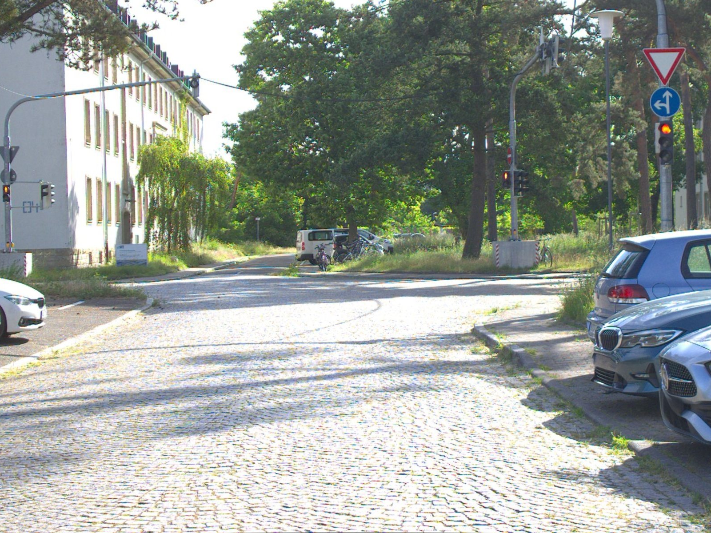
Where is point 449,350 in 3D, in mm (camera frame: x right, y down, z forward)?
(1222, 1073, 19695)

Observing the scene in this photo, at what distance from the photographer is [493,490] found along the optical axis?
9.05 m

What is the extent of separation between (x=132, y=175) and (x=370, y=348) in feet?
193

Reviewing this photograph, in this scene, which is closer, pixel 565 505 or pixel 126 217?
pixel 565 505

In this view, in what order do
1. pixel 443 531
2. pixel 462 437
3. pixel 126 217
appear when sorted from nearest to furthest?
pixel 443 531 → pixel 462 437 → pixel 126 217

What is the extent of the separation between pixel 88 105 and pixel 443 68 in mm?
16021

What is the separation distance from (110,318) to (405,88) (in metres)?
31.1

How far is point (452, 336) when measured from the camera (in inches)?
900

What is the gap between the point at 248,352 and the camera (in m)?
19.5

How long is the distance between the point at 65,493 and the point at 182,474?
924mm

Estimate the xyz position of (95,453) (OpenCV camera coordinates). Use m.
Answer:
(-1.80, 1.29, 10.54)

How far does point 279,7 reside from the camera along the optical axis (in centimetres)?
7203

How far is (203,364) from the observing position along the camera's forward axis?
17.7 meters

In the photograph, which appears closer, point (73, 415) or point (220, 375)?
point (73, 415)

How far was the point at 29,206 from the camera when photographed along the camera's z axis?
206 feet

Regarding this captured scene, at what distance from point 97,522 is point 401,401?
5.75 meters

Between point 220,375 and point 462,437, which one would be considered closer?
point 462,437

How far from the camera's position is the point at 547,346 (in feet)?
61.7

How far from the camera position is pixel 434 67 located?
5501 cm

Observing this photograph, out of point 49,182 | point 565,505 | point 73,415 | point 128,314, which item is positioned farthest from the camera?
point 49,182

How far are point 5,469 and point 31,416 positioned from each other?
3.01 m

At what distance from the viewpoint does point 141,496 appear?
344 inches

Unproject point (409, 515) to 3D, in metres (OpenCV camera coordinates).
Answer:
(0.29, 1.32, 8.12)
